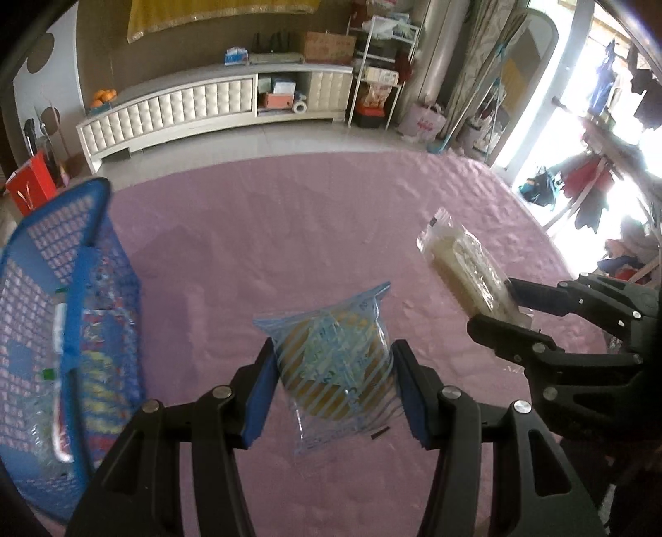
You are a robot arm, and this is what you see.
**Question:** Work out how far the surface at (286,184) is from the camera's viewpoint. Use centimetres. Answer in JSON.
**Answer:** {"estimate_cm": 34.3}

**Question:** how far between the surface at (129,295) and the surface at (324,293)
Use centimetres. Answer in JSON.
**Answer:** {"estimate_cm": 20.0}

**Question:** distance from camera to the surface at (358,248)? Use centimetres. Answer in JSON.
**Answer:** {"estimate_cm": 29.6}

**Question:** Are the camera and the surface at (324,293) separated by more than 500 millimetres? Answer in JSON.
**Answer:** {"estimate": false}

